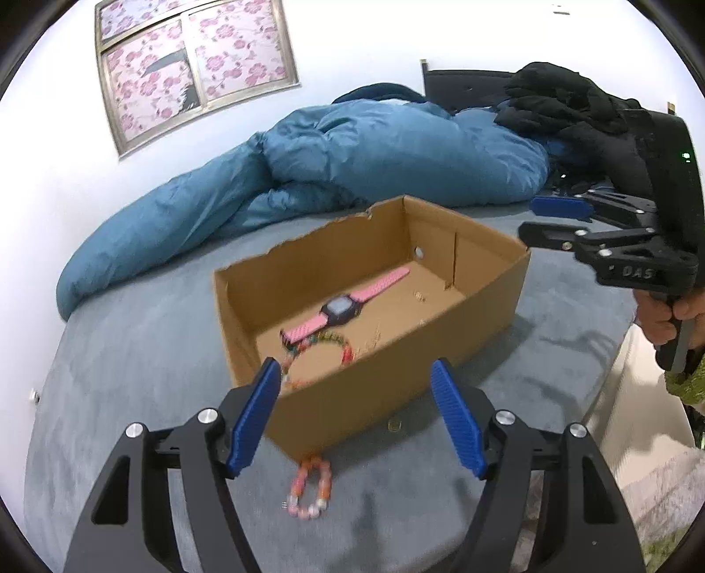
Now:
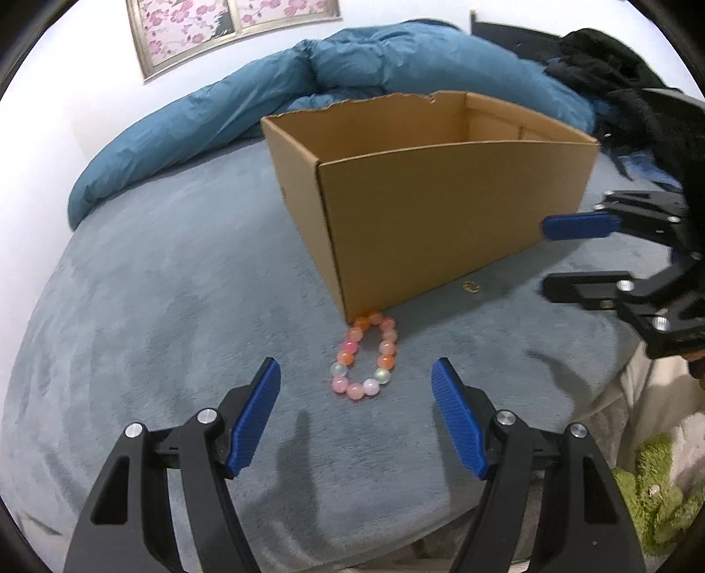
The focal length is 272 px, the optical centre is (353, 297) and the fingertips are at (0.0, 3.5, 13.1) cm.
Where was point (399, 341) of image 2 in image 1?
[333, 478]
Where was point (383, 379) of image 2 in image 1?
[322, 506]
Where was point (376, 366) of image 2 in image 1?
[317, 496]
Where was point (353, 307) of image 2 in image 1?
[297, 457]
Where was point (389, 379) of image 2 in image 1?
[326, 506]
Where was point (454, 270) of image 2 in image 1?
[383, 410]
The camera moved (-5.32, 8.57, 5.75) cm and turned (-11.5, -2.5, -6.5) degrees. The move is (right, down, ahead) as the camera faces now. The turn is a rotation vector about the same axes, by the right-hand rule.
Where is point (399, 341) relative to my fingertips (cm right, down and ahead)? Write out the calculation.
Same point in image 1: (333, 478)
Lens distortion: too large to triangulate
Estimated depth ≈ 17.2 cm
Right of the camera = (x - centre x) · depth / focal length = (399 - 353) · 17.2 / 272 = 2.9 cm
Down from the camera = (y - centre y) · depth / focal length = (341 - 297) · 17.2 / 272 = 2.8 cm
Offset = (right, down, depth) - fingertips = (2.9, 2.8, 17.2) - (0.0, 3.5, 13.1) = (2.9, -0.7, 4.1) cm
Would the fingertips close on that exact spot? no
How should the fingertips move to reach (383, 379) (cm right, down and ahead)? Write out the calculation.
Same point in image 1: (322, 506)
Lens distortion: too large to triangulate
Estimated depth ≈ 15.3 cm
Right of the camera ≈ 1.8 cm
Down from the camera ≈ 4.8 cm
Offset = (right, down, depth) - fingertips = (1.8, 4.8, 15.3) - (0.0, 3.5, 13.1) = (1.8, 1.3, 2.2) cm
Would the fingertips close on that exact spot? no
